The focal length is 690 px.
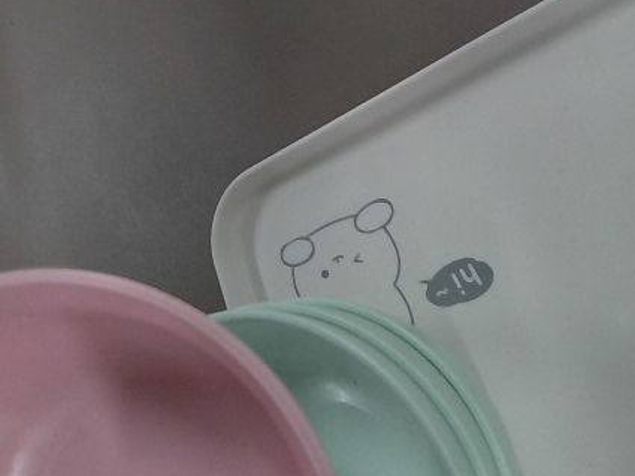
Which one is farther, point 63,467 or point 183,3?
point 183,3

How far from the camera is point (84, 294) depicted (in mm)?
178

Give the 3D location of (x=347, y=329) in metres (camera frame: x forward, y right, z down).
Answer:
(0.208, 0.009, 0.027)

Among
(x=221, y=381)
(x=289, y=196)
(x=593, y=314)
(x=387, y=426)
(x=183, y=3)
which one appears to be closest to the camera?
(x=221, y=381)

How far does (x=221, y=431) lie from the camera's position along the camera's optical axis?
7.51 inches

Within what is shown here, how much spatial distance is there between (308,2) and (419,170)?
9.7cm

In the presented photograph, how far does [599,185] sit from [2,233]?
1.161 feet

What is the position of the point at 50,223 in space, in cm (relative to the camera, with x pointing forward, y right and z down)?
(40.7, -16.0, -0.9)

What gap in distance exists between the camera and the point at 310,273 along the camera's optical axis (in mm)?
307

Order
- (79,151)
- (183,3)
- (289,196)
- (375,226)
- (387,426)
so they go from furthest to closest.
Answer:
(79,151) → (183,3) → (289,196) → (375,226) → (387,426)

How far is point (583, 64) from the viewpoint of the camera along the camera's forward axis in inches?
9.67

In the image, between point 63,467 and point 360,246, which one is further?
point 360,246

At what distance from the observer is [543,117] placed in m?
0.253

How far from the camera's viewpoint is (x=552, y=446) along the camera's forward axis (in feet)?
0.832

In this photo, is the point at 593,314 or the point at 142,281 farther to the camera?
the point at 142,281

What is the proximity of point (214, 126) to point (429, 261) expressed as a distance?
0.131m

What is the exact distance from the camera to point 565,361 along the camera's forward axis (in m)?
0.251

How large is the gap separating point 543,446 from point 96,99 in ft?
0.945

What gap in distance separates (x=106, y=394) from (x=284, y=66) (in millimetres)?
178

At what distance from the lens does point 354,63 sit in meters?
0.296

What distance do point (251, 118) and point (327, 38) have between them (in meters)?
0.053

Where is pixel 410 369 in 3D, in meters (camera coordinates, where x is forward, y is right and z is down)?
(0.203, 0.027, 0.038)

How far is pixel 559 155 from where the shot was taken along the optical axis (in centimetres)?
25.1
